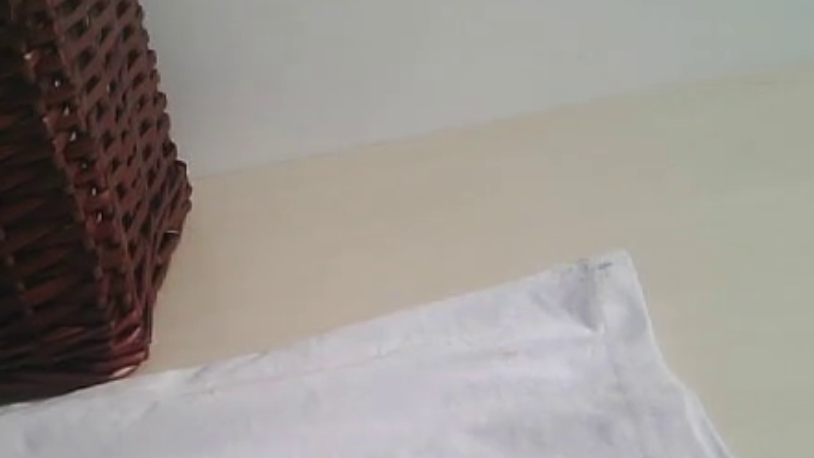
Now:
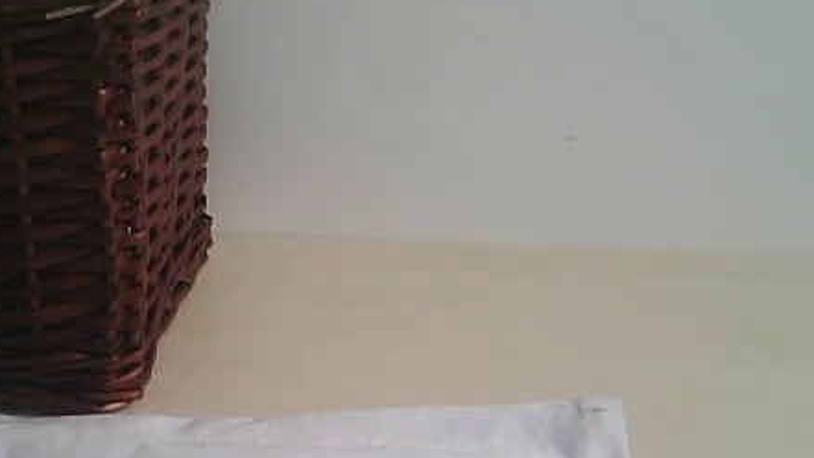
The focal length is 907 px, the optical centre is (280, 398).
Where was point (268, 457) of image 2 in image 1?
[280, 387]
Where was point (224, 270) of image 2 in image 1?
[210, 213]
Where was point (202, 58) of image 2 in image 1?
[134, 0]
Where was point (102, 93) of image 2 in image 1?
[28, 57]
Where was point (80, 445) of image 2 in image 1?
[93, 417]
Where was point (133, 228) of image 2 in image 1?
[98, 189]
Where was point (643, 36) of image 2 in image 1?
out of view
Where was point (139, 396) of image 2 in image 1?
[145, 356]
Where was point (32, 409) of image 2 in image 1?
[44, 392]
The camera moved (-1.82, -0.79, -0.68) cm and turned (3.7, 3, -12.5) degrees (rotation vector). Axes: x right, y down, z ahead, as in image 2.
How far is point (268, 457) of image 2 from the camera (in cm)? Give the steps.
In image 1: (280, 387)
Lens distortion: small
Without the rotation = (280, 387) rotated by (-3.7, -3, 12.5) degrees = (229, 440)
Shift in x = 229 - 268 = -39 px
Pixels from centre = 229 - 280 = -51 px
Depth = (focal length × move right - pixels from centre × move ahead) / shift = (907 × (-1.82) - (-51) × (-0.68)) / (-39) = (-1650.74 - 34.68) / (-39) = -1685.42 / (-39) = 43.2 cm
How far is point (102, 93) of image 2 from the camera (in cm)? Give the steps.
In image 1: (28, 57)
Lens distortion: small
Without the rotation = (28, 57) rotated by (-3.7, -3, 12.5) degrees = (56, 67)
Shift in x = 56 - 102 = -46 px
Pixels from centre = 56 - 280 = -224 px
Depth = (focal length × move right - pixels from centre × move ahead) / shift = (907 × (-1.82) - (-224) × (-0.68)) / (-46) = (-1650.74 - 152.32) / (-46) = -1803.06 / (-46) = 39.2 cm
